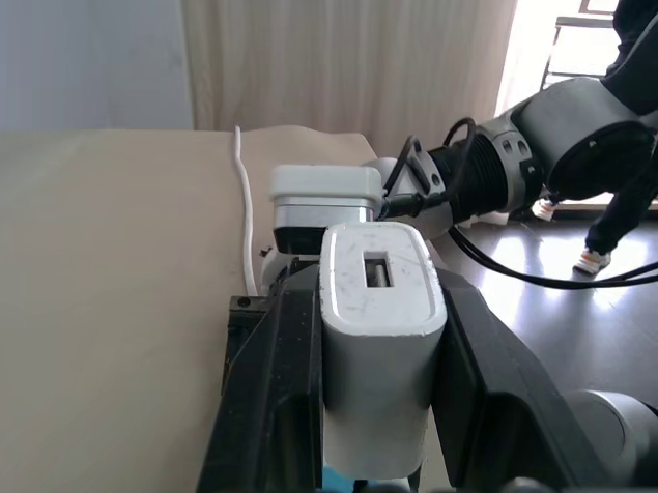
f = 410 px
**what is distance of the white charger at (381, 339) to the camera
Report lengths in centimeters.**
Depth: 6.8 cm.

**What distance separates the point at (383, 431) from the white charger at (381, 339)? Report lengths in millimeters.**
26 mm

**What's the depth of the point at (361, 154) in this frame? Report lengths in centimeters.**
Looks like 60.4 cm.

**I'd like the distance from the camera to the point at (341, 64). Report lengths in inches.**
Depth: 57.6 in.

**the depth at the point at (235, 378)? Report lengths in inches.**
I'd estimate 2.5 in.

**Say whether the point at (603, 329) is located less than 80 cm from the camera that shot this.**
no

